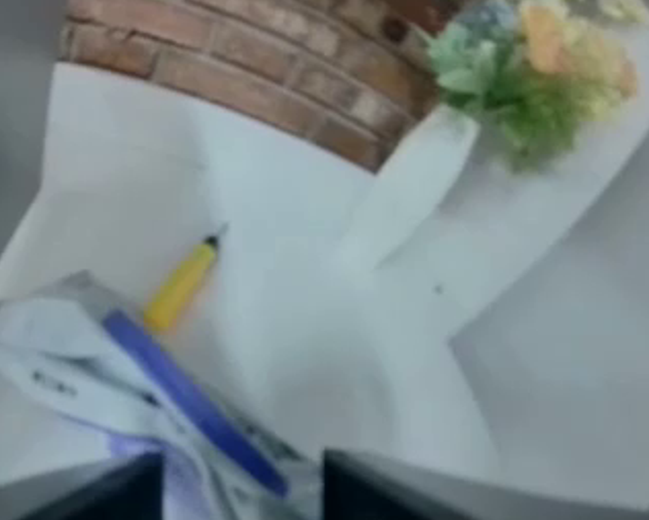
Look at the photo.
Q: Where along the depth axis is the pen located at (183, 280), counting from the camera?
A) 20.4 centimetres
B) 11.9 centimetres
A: A)
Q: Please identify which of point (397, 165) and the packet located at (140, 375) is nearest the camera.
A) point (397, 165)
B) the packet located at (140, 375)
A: B)
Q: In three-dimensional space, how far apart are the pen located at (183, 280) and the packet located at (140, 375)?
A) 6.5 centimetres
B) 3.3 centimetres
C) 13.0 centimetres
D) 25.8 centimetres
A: C)
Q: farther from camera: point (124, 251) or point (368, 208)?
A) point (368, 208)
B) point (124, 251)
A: A)
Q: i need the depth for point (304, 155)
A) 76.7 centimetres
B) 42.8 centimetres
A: B)
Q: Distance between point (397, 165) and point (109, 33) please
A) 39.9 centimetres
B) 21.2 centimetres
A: A)
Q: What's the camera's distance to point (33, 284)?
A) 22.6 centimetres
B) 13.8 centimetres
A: B)
